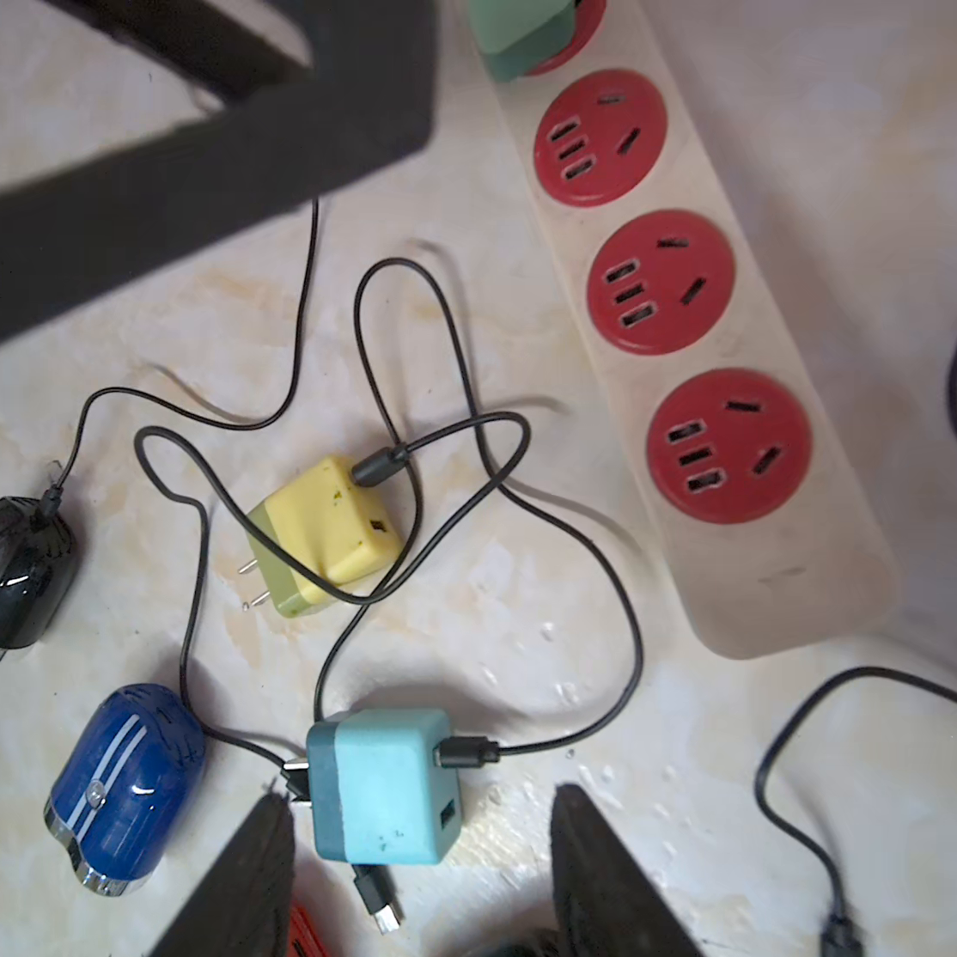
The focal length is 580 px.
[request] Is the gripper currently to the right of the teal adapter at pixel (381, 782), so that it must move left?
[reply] yep
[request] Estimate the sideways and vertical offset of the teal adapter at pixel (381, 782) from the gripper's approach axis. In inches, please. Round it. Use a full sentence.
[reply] To center the teal adapter at pixel (381, 782) on the tool axis, the gripper moves 1 inch to the left and 3 inches down.
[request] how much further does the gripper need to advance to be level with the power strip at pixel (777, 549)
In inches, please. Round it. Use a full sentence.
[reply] In the pointing direction, the distance still to close between the jaws and the power strip at pixel (777, 549) is 2 inches.
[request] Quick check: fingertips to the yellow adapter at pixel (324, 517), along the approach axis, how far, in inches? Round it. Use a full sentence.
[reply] The approach-axis offset between the TCP and the yellow adapter at pixel (324, 517) is 5 inches.
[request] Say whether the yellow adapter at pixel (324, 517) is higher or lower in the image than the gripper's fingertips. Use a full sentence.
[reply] The yellow adapter at pixel (324, 517) is higher in the image.
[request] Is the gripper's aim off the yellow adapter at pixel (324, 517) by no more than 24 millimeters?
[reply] nope
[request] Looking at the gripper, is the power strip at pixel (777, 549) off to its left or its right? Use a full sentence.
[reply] Compared with the jaws, the power strip at pixel (777, 549) is off to the right.
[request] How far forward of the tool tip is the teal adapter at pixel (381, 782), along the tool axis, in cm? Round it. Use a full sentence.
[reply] The forward offset of the teal adapter at pixel (381, 782) from the gripper's fingertips along the gripper's axis is 7 centimeters.
